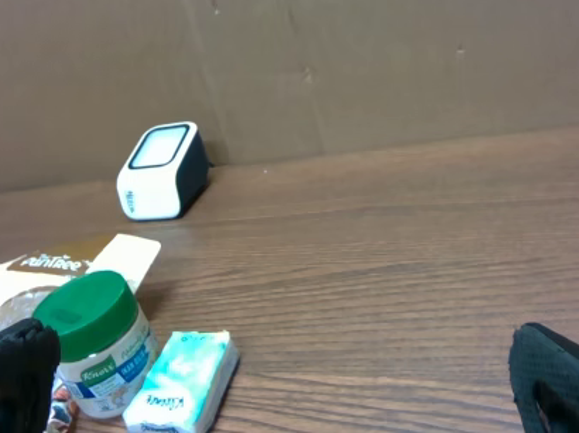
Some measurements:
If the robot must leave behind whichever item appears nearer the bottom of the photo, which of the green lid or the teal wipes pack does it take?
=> the green lid
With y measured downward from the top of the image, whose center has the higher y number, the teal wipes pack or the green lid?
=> the teal wipes pack
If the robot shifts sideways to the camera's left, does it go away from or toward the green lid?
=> toward
